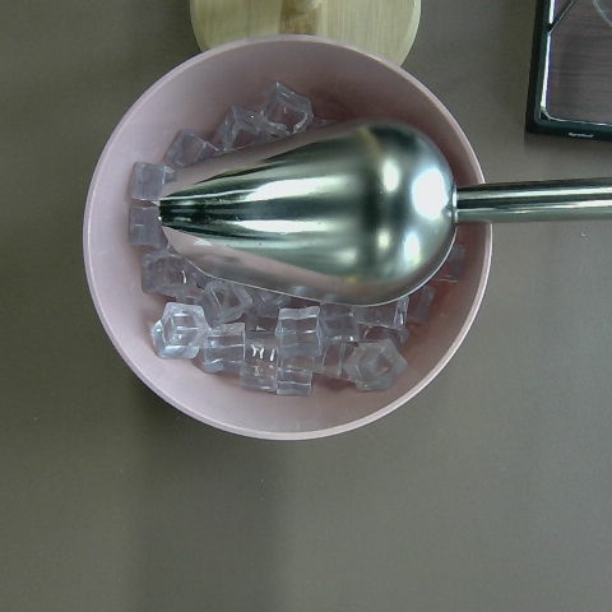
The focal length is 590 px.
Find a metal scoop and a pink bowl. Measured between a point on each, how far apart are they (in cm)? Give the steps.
Metal scoop: pixel (346, 217), depth ≈ 27.5 cm
Pink bowl: pixel (349, 83), depth ≈ 31.3 cm
Difference across the image ≈ 7.6 cm
Depth difference = 31.3 - 27.5 = 3.8 cm
Straight-line distance = sqrt(difference across the image^2 + depth difference^2) = sqrt(7.6^2 + 3.8^2) = 8.5 cm
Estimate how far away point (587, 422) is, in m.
0.381
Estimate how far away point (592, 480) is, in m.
0.379
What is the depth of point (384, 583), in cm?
37.6
